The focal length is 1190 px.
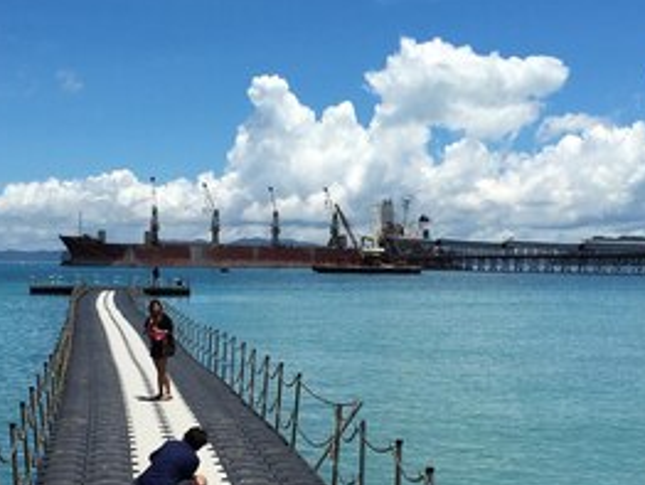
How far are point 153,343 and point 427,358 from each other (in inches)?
1275

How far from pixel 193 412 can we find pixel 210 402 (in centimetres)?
198

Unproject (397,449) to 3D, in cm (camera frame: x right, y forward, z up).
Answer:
(91, 1452, -254)

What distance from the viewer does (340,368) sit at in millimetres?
49286

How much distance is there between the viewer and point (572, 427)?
32721 millimetres

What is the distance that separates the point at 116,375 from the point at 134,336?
15.2 metres

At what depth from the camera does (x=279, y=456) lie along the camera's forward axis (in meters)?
18.6

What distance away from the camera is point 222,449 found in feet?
61.9

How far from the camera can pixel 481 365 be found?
51026 mm

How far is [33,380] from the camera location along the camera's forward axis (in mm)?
42409

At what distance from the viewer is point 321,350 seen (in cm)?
5873

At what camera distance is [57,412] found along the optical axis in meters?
23.6

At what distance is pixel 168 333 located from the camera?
2419cm

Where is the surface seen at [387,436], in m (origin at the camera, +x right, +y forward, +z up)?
(1.63, 29.83, -4.91)

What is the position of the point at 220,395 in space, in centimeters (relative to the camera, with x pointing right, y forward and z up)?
(-236, 2720, -354)
